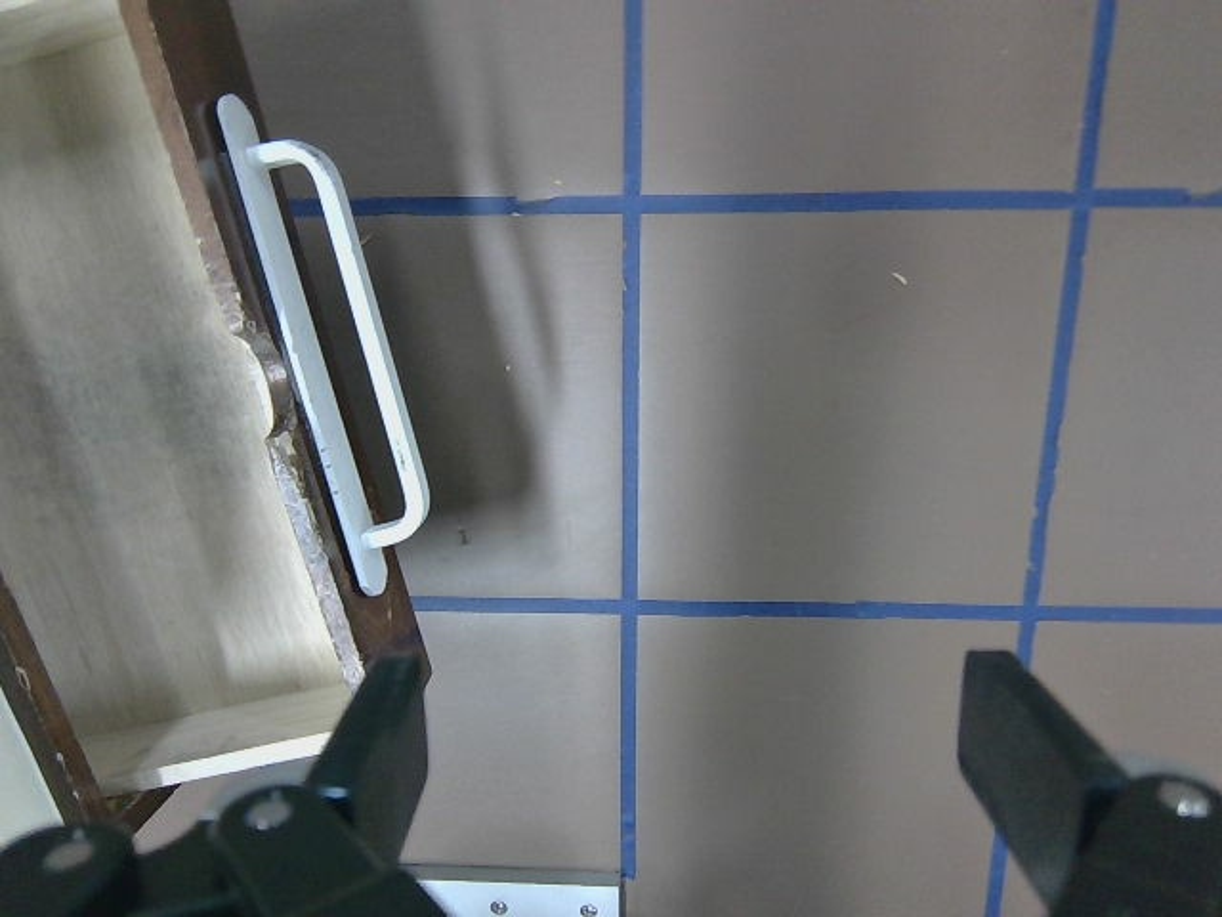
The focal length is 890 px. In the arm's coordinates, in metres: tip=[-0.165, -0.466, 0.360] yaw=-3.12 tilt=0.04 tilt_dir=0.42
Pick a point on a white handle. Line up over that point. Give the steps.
White handle: at (252, 157)
Where the gripper would land: (685, 385)
Gap right in the picture ≈ -0.165 m
Gap up in the picture ≈ 0.112 m
Picture right, in the arm's axes = (cos(yaw), sin(yaw)) = (cos(-3.12), sin(-3.12)) = (-1.000, -0.022)
Picture up, in the arm's axes = (-sin(yaw), cos(yaw)) = (0.022, -1.000)
Move = gap right * picture right + gap up * picture up = -0.165 * (-1.000, -0.022) + 0.112 * (0.022, -1.000) = (0.167, -0.108) m
New position = tip + move = (-0.165, -0.466) + (0.167, -0.108) = (0.002, -0.574) m
Length of the move = sqrt(0.167^2 + (-0.108)^2) = 0.199 m
Lined up before moving (within 0.02 m)? 0.199 >= 0.02, so no
